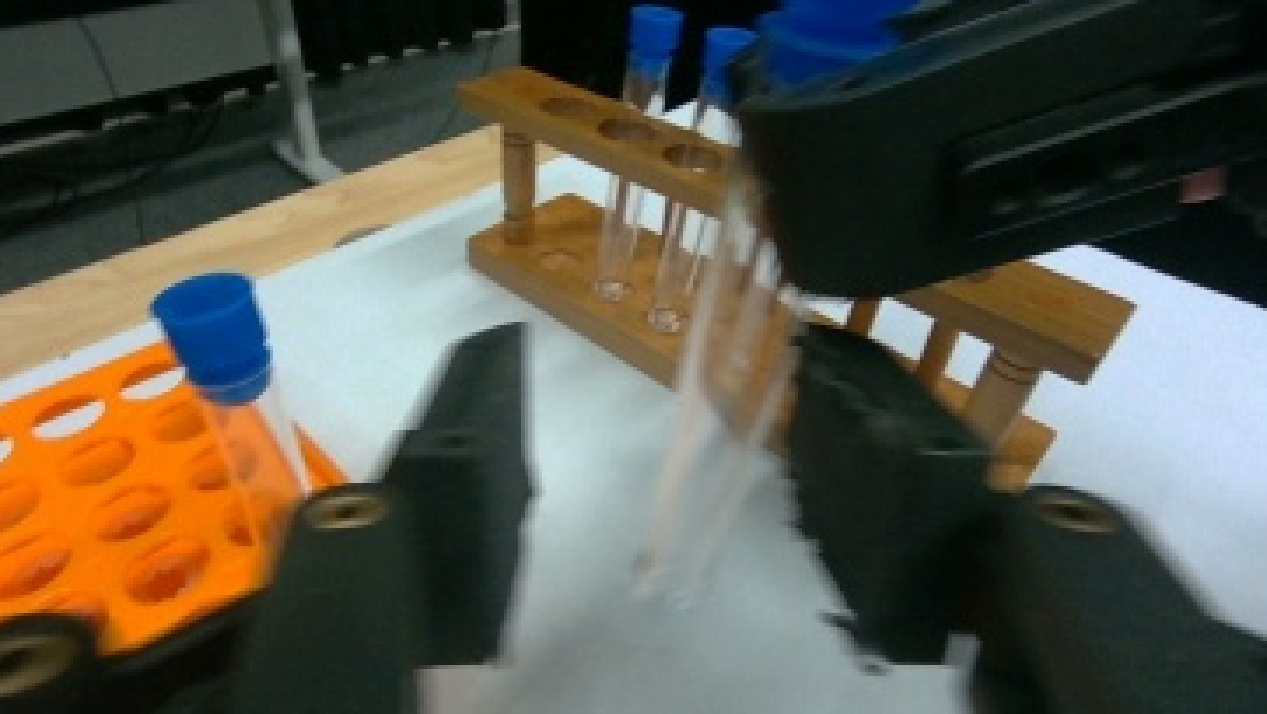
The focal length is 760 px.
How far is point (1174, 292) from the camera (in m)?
0.363
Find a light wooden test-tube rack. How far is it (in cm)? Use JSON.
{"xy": [1048, 320], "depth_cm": 19.3}
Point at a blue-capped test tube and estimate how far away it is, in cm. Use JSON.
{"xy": [656, 19], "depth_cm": 24.6}
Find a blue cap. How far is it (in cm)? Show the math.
Position in the image: (208, 313)
Edges: (193, 280), (251, 396)
Span in pixels = √((251 − 193)² + (396 − 280)²) = 130 px
Real span ≈ 2.2 cm
Depth = focal length × real span / span in pixels = 760 × 2.2 / 130 = 12.9 cm
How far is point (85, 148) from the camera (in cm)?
178.6
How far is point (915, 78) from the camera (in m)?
0.070
